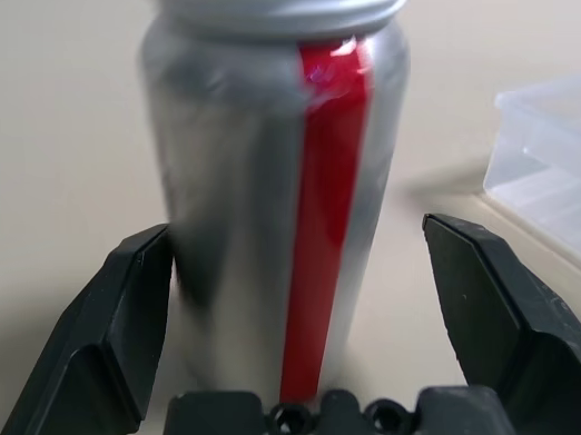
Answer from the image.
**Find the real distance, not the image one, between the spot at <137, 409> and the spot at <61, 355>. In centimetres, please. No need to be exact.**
About 2 cm apart.

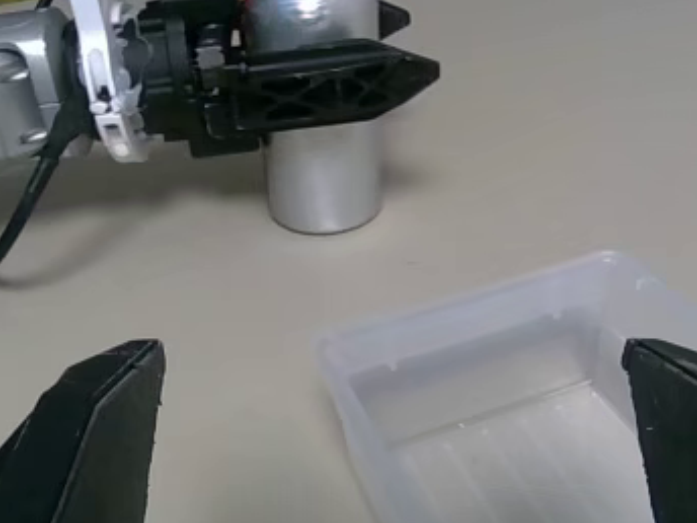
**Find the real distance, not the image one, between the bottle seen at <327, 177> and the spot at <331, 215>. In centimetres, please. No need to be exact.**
About 2 cm apart.

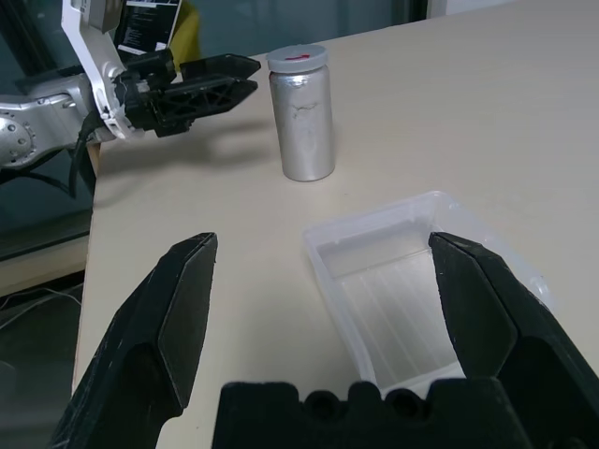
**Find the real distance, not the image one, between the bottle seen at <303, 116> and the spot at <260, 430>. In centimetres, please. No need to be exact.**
About 29 cm apart.

